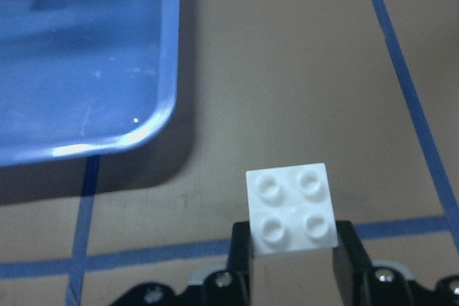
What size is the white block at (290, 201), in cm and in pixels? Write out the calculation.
Real span ≈ 3.1 cm
Endpoints: (286, 167), (296, 251)
Span in pixels = √((296 − 286)² + (251 − 167)²) = 85 px
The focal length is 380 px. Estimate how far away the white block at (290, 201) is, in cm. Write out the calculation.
Depth = focal length × real span ÷ span in pixels = 380 × 3.1 ÷ 85 = 13.9 cm
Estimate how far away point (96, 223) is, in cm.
25.5
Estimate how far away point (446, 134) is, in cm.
26.5
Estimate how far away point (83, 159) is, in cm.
28.0
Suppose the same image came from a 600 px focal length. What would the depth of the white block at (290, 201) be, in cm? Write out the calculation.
Depth = focal length × real span ÷ span in pixels = 600 × 3.1 ÷ 85 = 21.9 cm
